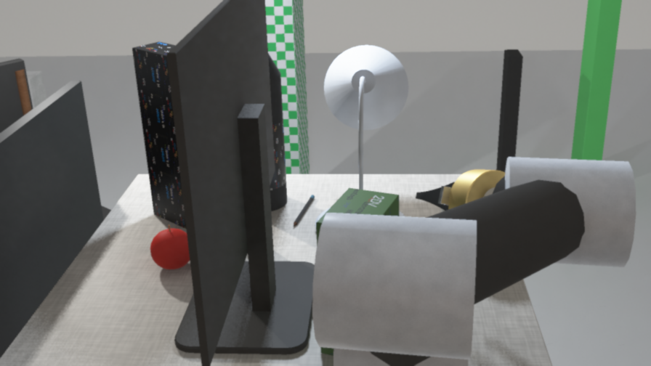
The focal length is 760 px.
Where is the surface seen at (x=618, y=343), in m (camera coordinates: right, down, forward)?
(0.878, 0.480, 2.281)

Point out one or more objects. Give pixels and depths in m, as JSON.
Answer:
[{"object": "monitor", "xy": [232, 192], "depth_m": 0.886}, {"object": "pencil", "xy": [304, 210], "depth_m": 1.302}]

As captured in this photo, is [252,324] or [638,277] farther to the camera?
[638,277]

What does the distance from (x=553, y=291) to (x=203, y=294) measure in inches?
80.11

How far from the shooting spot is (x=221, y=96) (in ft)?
2.705

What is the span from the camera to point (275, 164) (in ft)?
4.233

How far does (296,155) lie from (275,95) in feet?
4.685

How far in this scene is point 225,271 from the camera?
84.4cm

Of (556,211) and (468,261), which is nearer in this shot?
(468,261)

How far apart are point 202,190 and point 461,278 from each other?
294 millimetres

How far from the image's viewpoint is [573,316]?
2418mm

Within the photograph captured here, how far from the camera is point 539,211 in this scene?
686 mm

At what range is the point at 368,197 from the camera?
92.6cm

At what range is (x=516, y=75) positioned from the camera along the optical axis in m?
2.866

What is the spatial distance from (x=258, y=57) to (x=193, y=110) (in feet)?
1.272

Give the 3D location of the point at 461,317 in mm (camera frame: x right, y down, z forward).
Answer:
(97, 96, 545)

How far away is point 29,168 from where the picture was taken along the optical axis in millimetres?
1221
